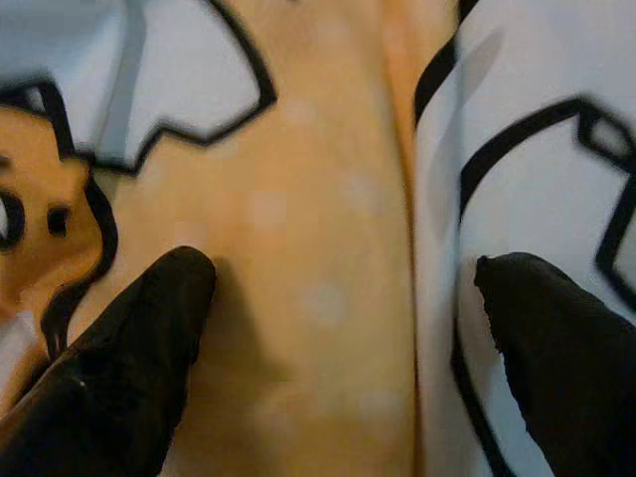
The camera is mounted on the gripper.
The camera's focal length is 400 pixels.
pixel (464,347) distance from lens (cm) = 10.7
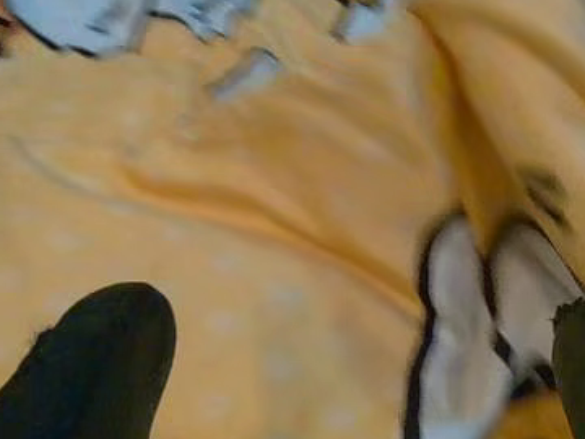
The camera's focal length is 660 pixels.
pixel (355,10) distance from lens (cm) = 44.1
